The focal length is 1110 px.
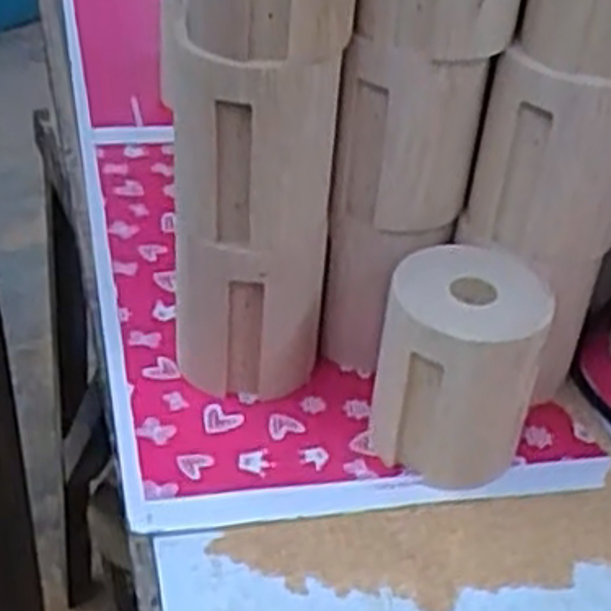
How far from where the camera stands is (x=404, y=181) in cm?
57.6

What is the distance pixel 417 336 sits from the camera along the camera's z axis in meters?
0.537

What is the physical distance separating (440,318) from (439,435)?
0.205ft

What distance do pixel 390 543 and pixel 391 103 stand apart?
214 mm

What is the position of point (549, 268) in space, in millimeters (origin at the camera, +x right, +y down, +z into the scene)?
(129, -20, 589)

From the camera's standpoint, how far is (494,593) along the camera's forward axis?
0.522 m

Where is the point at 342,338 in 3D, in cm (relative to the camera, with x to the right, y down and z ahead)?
(2.1, 1.9, 63.1)

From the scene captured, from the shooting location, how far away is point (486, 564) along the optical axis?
53.4cm

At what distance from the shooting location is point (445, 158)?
0.569 meters

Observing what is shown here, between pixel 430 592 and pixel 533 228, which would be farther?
pixel 533 228

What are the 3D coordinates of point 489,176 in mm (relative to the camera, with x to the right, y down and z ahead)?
(95, -66, 577)

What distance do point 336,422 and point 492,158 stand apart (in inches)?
6.50

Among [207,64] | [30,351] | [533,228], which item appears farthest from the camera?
[30,351]

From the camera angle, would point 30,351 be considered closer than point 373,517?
No

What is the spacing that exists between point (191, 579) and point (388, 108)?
0.246m

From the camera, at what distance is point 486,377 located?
0.518 meters

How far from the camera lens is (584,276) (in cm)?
59.3

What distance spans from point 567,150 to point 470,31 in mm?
77

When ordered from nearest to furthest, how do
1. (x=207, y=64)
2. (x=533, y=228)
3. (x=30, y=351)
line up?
(x=207, y=64)
(x=533, y=228)
(x=30, y=351)

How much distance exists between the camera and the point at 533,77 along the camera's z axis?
533 mm

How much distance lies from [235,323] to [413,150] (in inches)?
5.09

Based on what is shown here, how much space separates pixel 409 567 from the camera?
0.526 meters

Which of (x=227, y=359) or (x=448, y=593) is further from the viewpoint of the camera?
(x=227, y=359)
